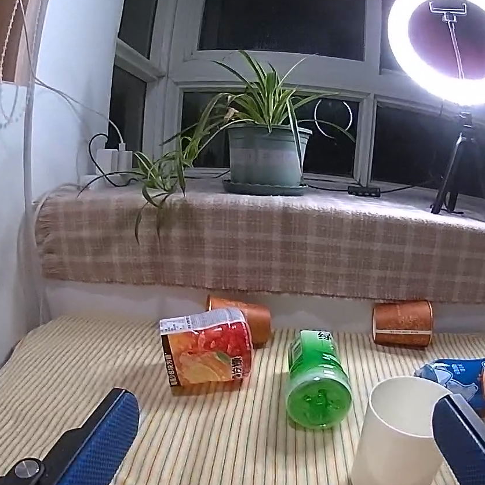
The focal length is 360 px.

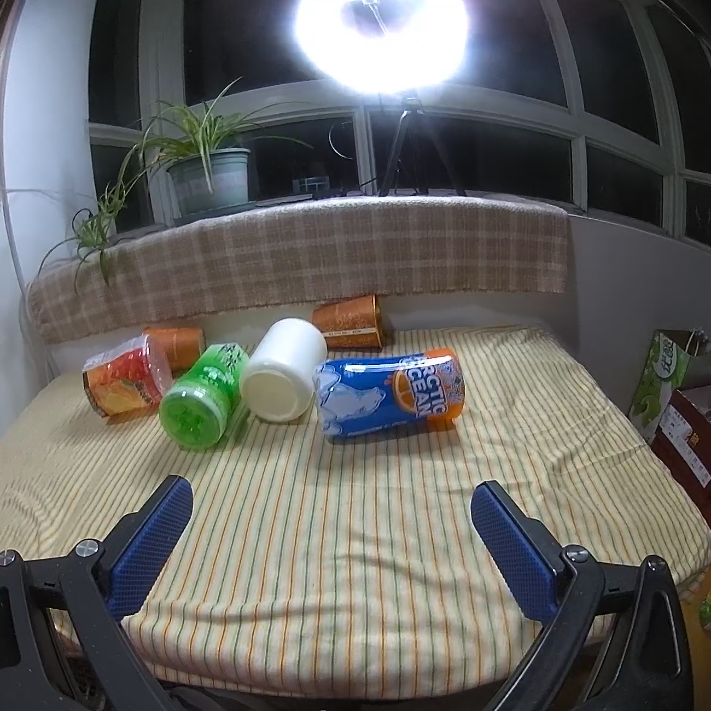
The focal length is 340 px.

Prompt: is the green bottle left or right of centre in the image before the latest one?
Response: right

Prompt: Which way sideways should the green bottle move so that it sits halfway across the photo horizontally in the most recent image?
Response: right

